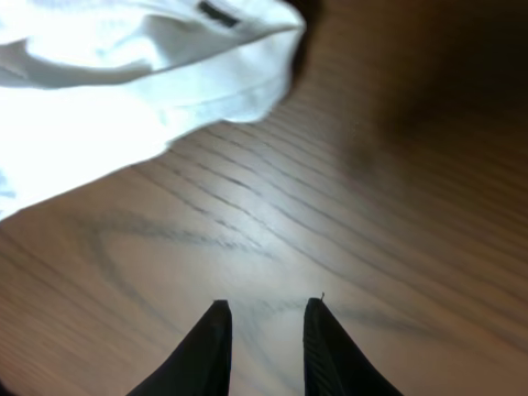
fingertip centering move for the white cloth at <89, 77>: 7.3 cm left, 5.5 cm up.
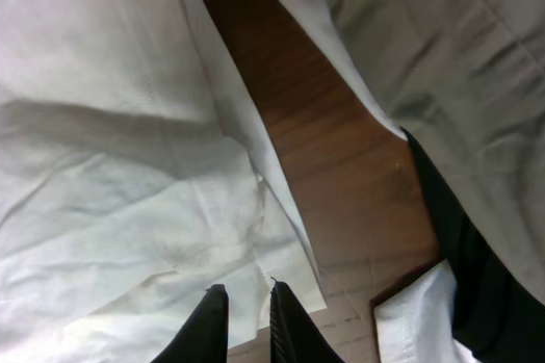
fingertip centering move for the white cloth at <420, 348>: 9.5 cm right, 9.0 cm down.
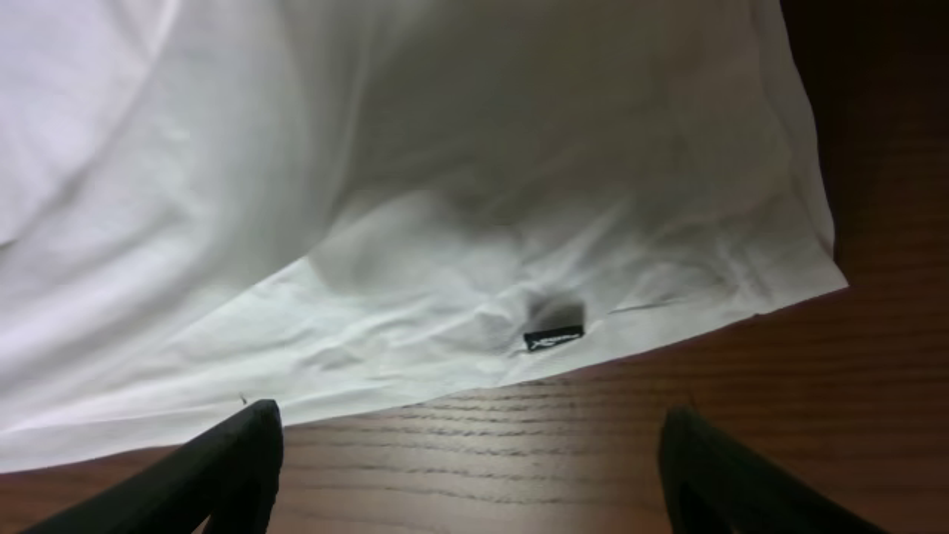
fingertip centering move for the white cloth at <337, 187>: 3.8 cm left, 3.4 cm up.
